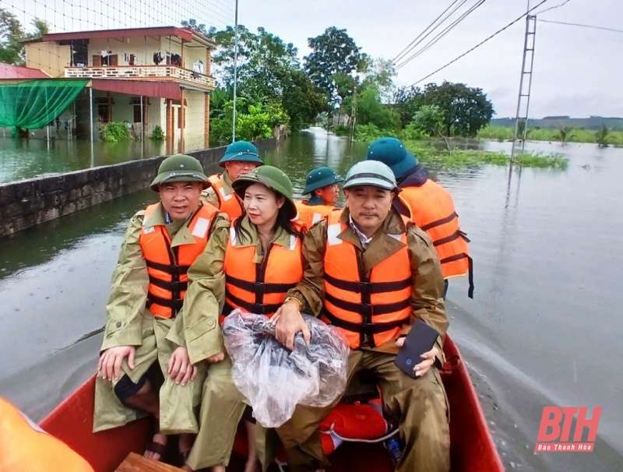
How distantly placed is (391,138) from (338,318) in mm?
1276

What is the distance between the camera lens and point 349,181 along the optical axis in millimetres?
2047

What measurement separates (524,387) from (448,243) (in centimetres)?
190

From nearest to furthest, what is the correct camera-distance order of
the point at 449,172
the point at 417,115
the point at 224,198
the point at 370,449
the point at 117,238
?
1. the point at 370,449
2. the point at 224,198
3. the point at 117,238
4. the point at 449,172
5. the point at 417,115

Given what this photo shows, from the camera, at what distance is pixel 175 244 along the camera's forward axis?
89.9 inches

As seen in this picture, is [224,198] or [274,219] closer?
[274,219]

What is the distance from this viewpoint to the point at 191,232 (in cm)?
234

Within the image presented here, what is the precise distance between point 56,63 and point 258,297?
977 inches

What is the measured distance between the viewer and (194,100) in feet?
78.5

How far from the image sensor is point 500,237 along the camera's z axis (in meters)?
8.35

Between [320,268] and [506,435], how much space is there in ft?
7.00

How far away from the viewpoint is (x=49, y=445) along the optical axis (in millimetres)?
957

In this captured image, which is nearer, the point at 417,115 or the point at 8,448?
the point at 8,448

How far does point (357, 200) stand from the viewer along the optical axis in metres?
2.09

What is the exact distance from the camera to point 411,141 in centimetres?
3142

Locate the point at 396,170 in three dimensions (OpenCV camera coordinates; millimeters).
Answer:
(499, -385, 2754)

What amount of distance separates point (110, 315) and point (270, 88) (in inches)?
1234

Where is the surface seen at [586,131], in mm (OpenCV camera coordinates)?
(29918, -11415, 51250)

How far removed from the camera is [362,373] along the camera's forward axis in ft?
7.34

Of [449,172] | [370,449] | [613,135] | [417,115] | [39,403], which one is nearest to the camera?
[370,449]

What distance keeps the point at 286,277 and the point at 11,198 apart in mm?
6045

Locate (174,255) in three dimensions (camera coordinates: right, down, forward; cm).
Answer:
(-68, 10, 232)

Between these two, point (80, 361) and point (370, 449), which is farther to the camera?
point (80, 361)
